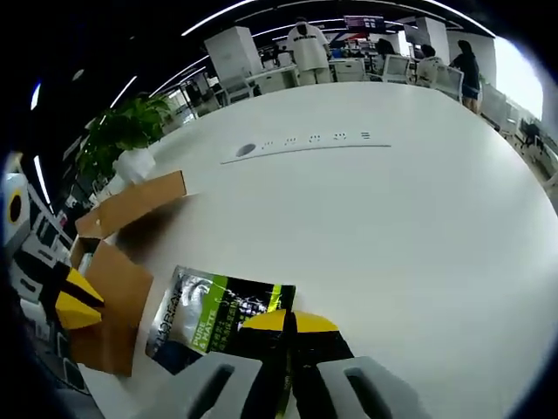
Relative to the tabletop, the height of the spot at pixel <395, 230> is 0.0 cm.
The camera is 14.0 cm above the tabletop.
